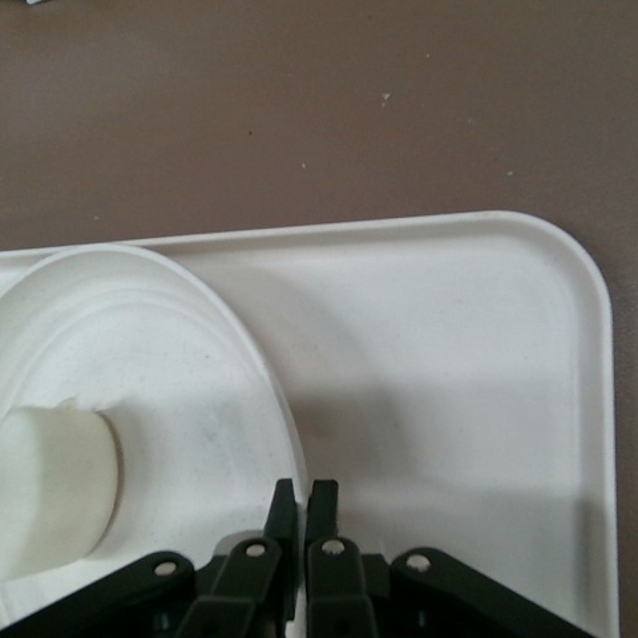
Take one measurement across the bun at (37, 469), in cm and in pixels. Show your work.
True size: about 5.8 cm
Edge pixels: (37, 407), (37, 573)
Size in pixels = 573 - 407 = 166 px
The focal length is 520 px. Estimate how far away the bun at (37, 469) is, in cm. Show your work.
Depth = focal length * true size / size in pixels = 520 * 5.8 / 166 = 18.2 cm
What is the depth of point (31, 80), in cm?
25.8
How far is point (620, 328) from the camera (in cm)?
15.5
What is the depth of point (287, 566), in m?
0.123
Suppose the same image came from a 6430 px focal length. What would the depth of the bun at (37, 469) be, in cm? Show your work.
Depth = focal length * true size / size in pixels = 6430 * 5.8 / 166 = 224.7 cm
